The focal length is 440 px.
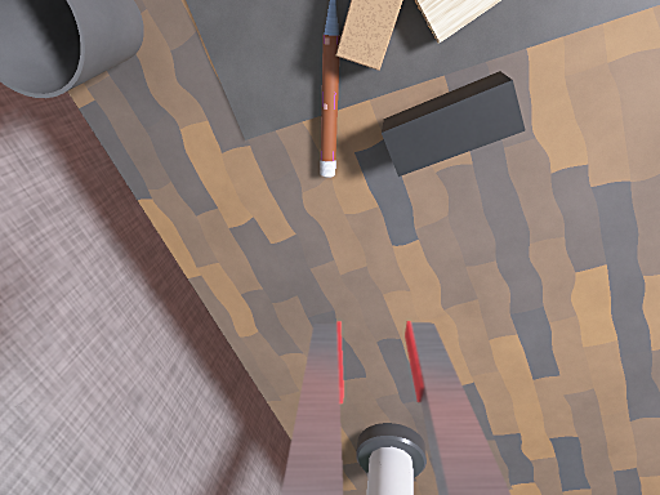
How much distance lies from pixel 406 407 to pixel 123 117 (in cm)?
45.3

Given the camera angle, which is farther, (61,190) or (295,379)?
(61,190)

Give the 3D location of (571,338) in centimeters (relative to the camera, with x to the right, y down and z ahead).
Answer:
(25.4, 9.6, 46.5)

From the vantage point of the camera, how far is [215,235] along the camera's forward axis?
46.8cm

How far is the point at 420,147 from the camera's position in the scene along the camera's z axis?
13.57 inches

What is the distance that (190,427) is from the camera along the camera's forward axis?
2.460 feet

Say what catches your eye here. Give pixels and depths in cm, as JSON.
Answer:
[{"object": "cup", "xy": [54, 41], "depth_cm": 36.0}, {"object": "block", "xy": [453, 124], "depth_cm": 33.3}, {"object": "marker", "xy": [329, 93], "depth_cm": 36.6}, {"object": "box", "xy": [368, 31], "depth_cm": 31.5}]

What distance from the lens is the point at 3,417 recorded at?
0.489 m

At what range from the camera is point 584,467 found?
55.3 centimetres

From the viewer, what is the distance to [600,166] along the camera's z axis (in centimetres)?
37.8

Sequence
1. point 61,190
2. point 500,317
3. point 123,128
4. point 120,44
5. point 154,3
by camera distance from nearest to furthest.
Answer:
point 120,44 → point 154,3 → point 123,128 → point 500,317 → point 61,190

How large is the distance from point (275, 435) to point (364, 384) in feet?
1.761

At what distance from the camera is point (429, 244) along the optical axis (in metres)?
0.437

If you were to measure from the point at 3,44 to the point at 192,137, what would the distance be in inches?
5.96

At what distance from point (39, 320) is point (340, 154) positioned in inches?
17.49

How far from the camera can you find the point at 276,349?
535 millimetres

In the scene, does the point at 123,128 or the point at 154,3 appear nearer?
the point at 154,3

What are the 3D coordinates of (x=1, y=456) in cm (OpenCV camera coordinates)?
(-35.4, 22.6, 47.7)
